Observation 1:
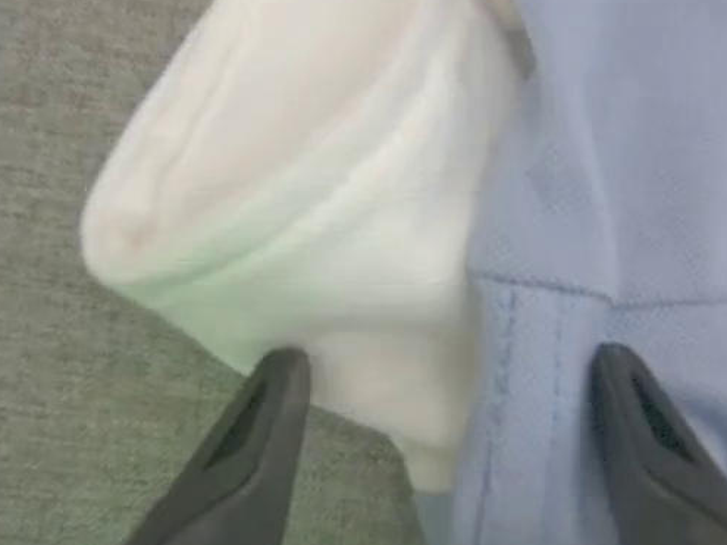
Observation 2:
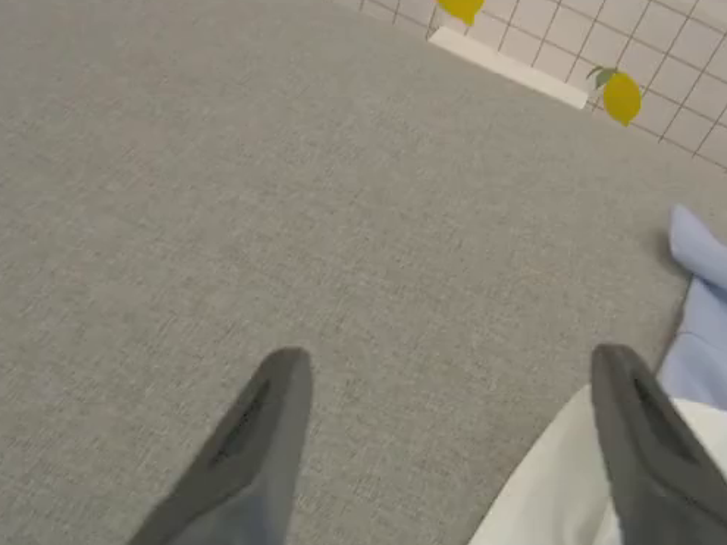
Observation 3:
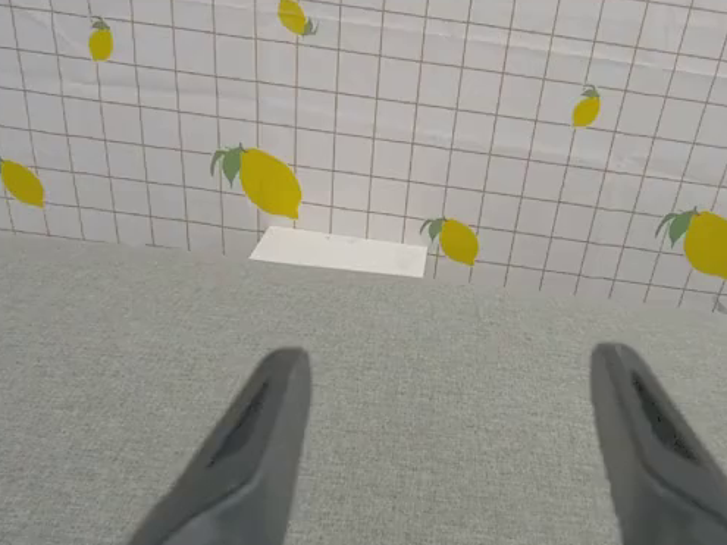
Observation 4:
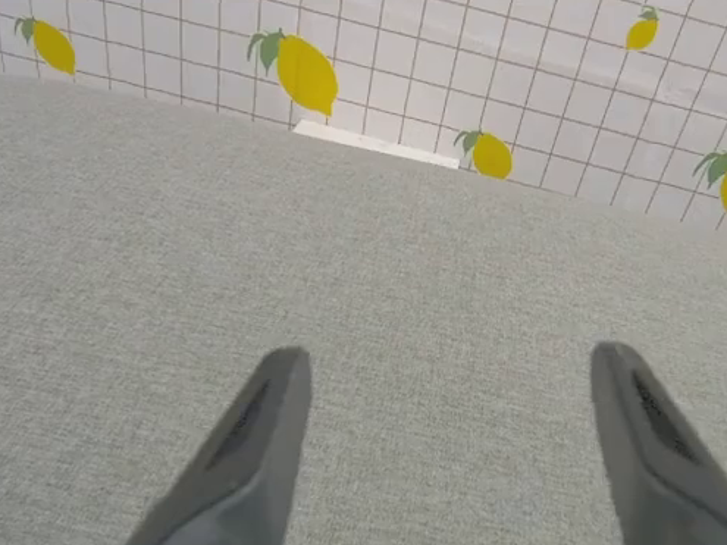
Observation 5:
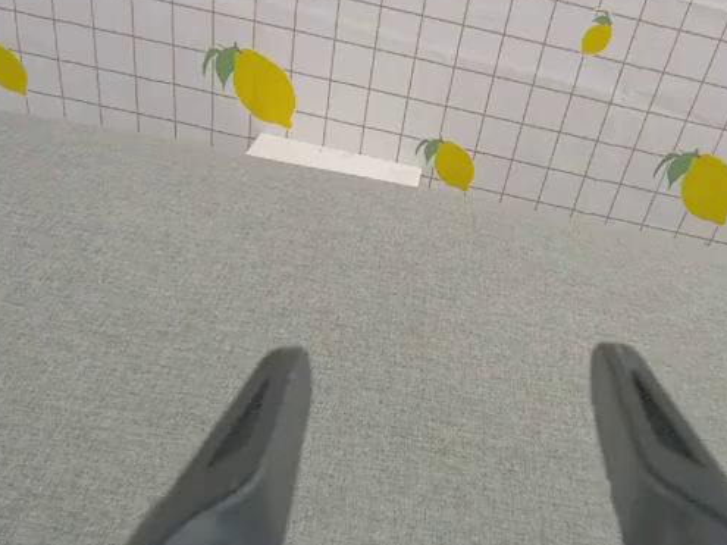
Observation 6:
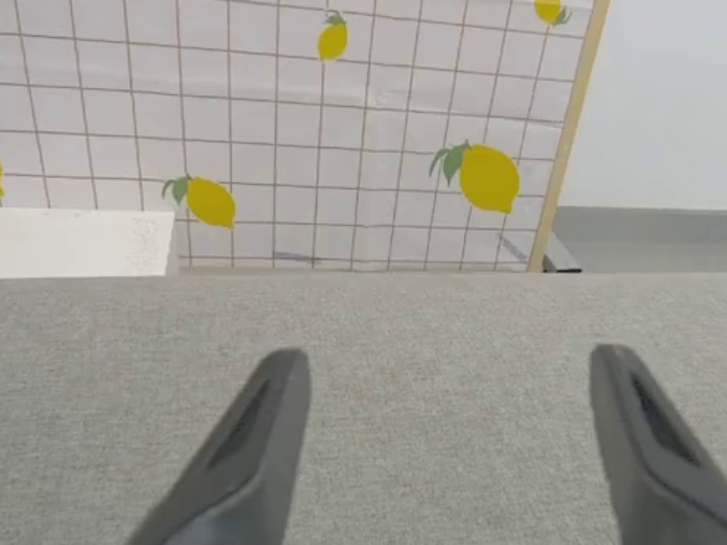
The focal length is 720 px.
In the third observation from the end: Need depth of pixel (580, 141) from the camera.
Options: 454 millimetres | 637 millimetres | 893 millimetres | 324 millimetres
893 millimetres
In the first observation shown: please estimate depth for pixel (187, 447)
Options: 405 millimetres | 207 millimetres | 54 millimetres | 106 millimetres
106 millimetres
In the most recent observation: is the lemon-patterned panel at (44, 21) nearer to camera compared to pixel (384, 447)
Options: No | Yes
No
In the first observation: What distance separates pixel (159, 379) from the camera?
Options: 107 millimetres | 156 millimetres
107 millimetres
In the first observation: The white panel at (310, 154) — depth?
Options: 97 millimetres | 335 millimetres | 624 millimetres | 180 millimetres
97 millimetres
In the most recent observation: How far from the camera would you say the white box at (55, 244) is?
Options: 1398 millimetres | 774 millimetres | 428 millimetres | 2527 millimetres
774 millimetres
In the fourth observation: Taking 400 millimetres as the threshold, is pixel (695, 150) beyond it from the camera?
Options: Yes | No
Yes
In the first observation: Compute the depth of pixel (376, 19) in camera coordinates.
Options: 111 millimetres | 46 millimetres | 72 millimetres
111 millimetres
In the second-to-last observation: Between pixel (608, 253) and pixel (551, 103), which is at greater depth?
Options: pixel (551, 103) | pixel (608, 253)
pixel (551, 103)
